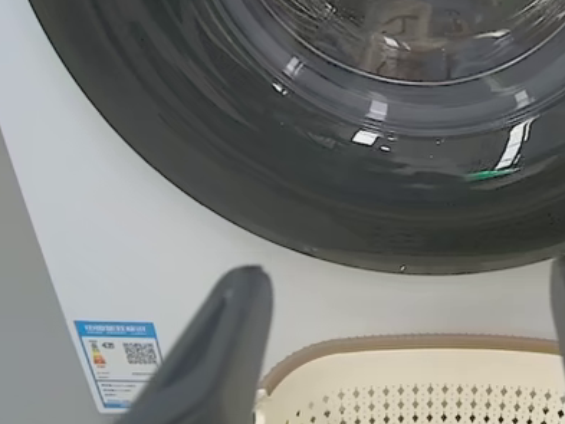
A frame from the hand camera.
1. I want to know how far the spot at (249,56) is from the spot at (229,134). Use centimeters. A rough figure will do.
5 cm
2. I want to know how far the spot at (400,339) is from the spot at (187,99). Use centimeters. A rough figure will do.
25 cm
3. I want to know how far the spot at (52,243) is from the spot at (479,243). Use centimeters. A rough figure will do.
31 cm
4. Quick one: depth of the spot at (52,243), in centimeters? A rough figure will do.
56 cm
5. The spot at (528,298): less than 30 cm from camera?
no
